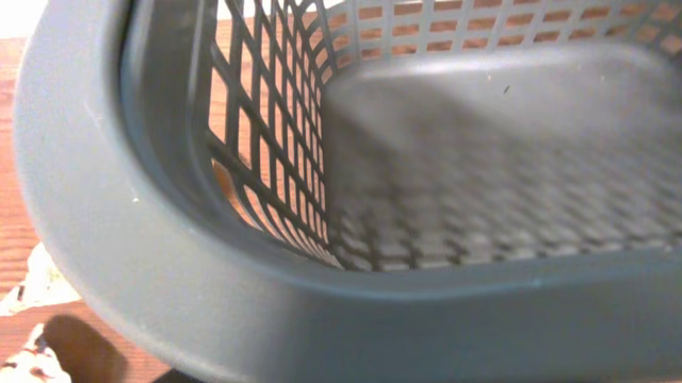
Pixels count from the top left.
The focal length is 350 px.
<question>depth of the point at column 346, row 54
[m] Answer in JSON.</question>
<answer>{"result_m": 0.34}</answer>
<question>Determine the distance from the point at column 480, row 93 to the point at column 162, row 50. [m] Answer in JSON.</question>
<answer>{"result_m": 0.34}</answer>
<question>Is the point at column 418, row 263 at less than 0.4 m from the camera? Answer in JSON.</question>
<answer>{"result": true}</answer>
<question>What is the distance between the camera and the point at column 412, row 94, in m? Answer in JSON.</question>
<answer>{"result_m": 0.36}</answer>
